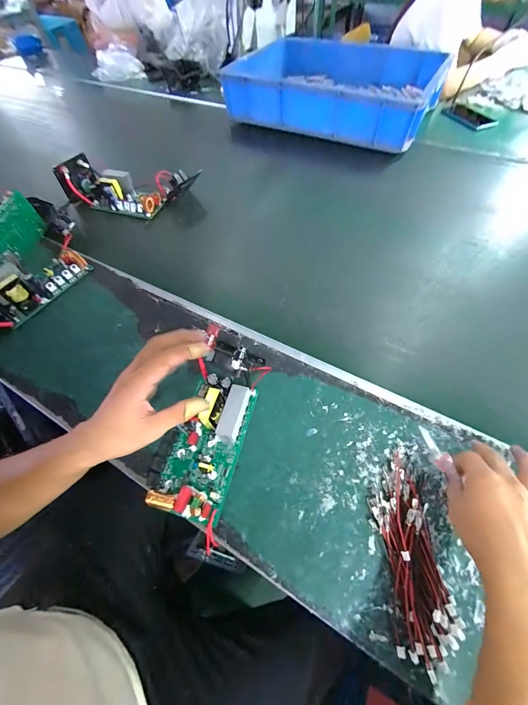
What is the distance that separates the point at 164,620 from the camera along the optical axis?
0.450m

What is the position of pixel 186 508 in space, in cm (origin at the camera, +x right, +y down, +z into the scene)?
(-9.9, 19.8, 37.8)

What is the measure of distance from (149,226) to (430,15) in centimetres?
119.2

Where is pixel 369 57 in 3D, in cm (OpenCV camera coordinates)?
(36.6, -102.4, 103.5)

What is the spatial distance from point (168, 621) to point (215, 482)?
25.7 cm

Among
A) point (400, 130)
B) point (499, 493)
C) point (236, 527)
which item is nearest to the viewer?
point (499, 493)

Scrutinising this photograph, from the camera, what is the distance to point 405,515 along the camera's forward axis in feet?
1.129

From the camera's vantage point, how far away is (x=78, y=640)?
34.3 cm

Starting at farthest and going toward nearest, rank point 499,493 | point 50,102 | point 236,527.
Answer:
point 50,102 → point 236,527 → point 499,493

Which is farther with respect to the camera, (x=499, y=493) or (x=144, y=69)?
(x=144, y=69)

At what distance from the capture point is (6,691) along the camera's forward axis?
0.829 feet

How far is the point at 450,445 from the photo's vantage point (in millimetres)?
401

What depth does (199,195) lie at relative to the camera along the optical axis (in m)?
1.373

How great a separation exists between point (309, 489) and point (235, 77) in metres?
1.174

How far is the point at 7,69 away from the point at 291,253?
225.6 cm

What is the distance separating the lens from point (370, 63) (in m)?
1.041

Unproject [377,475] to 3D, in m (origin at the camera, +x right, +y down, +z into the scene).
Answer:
(0.148, 0.160, 0.386)

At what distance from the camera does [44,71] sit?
5.552ft

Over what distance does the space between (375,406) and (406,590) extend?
0.698ft

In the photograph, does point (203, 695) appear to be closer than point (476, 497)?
No

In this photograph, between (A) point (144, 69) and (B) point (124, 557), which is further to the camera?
(A) point (144, 69)

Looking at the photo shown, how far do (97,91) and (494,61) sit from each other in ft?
5.798

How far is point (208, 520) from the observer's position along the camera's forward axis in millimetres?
373
